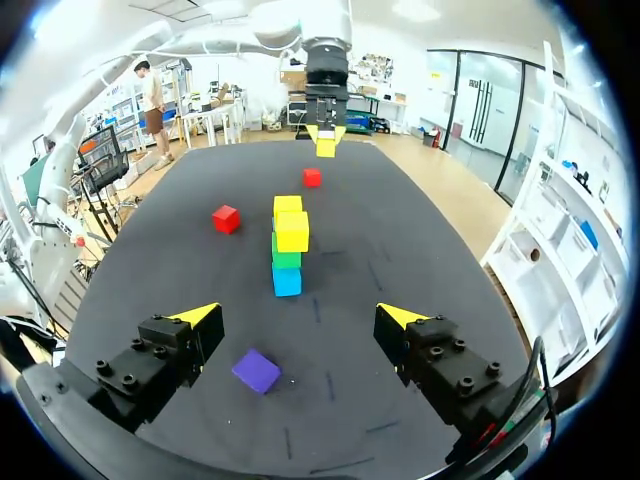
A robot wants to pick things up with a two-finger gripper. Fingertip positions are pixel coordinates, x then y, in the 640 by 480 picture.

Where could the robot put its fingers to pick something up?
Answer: [[298, 180], [324, 181]]

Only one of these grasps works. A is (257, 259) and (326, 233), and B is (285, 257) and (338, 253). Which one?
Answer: A

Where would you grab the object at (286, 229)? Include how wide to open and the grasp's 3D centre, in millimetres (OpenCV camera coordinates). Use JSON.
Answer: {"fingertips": [[266, 236], [314, 231]], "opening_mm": 54, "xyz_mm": [-18, 1, 235]}

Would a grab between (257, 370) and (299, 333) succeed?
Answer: No

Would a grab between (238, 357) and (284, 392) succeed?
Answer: Yes

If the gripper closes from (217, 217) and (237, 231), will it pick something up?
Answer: Yes

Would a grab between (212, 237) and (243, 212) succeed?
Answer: Yes

